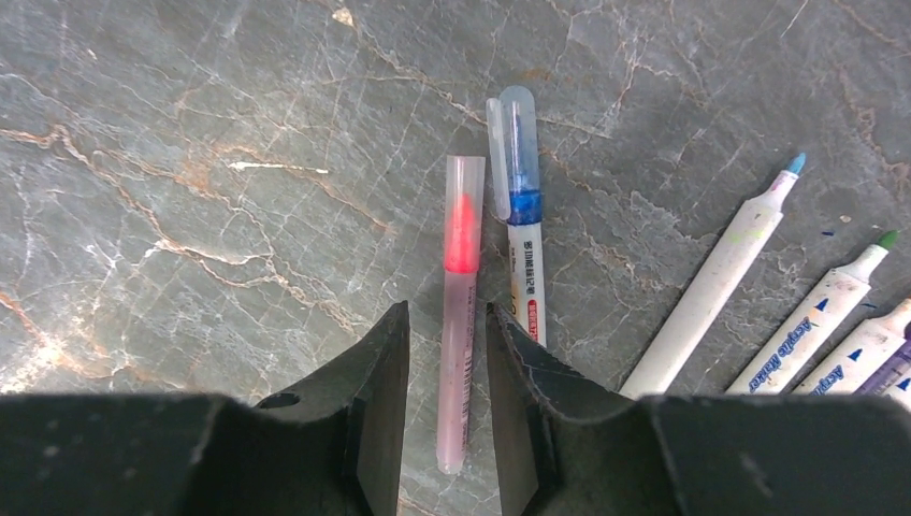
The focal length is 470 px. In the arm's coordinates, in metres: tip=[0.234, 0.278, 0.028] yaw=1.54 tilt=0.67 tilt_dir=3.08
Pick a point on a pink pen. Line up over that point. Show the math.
Pink pen: at (462, 291)
Spot straight below the gripper: (447, 300)
Gap right in the picture: about 0.005 m
Gap up in the picture: about 0.003 m
Picture right, in the arm's axes = (cos(yaw), sin(yaw)) = (cos(1.54), sin(1.54)) = (0.031, 1.000)
Picture up, in the arm's axes = (-sin(yaw), cos(yaw)) = (-1.000, 0.031)
Move = gap right * picture right + gap up * picture up = 0.005 * (0.031, 1.000) + 0.003 * (-1.000, 0.031) = (-0.003, 0.005) m
Goal = tip + move = (0.234, 0.278) + (-0.003, 0.005) = (0.231, 0.283) m
Length of the move = sqrt((-0.003)^2 + 0.005^2) = 0.006 m
Already lined up (within 0.02 m)? 0.006 < 0.02, so yes
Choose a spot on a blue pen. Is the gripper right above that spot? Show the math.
Blue pen: at (523, 215)
Spot straight below the gripper: (447, 300)
Gap right in the picture: about 0.024 m
Gap up in the picture: about 0.030 m
Picture right, in the arm's axes = (cos(yaw), sin(yaw)) = (cos(1.54), sin(1.54)) = (0.031, 1.000)
Picture up, in the arm's axes = (-sin(yaw), cos(yaw)) = (-1.000, 0.031)
Move = gap right * picture right + gap up * picture up = 0.024 * (0.031, 1.000) + 0.030 * (-1.000, 0.031) = (-0.029, 0.025) m
Goal = tip + move = (0.234, 0.278) + (-0.029, 0.025) = (0.205, 0.303) m
Length of the move = sqrt((-0.029)^2 + 0.025^2) = 0.038 m
Lined up (within 0.02 m)? 0.038 >= 0.02, so no
